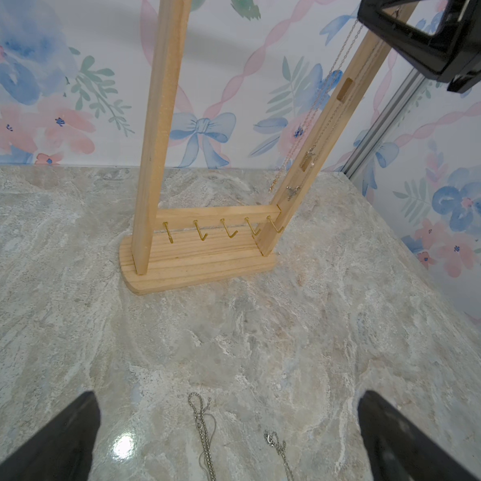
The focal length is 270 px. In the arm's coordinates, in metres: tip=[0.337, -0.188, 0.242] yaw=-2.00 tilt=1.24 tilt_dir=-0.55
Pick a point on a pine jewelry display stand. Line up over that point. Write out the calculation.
Pine jewelry display stand: at (186, 247)
Going straight down, the gripper lands at: (151, 472)
Gap right in the picture ≈ 0.002 m
Gap up in the picture ≈ 0.254 m
Picture right, in the arm's axes = (cos(yaw), sin(yaw)) = (cos(-2.00), sin(-2.00)) = (-0.416, -0.909)
Picture up, in the arm's axes = (-sin(yaw), cos(yaw)) = (0.909, -0.416)
Move = gap right × picture right + gap up × picture up = 0.002 × (-0.416, -0.909) + 0.254 × (0.909, -0.416) = (0.230, -0.107) m
New position = tip + move = (0.337, -0.188) + (0.230, -0.107) = (0.567, -0.295) m
Distance to move = √(0.230² + (-0.107)²) = 0.254 m
Lined up before moving (within 0.02 m)? 0.254 ≥ 0.02, so no
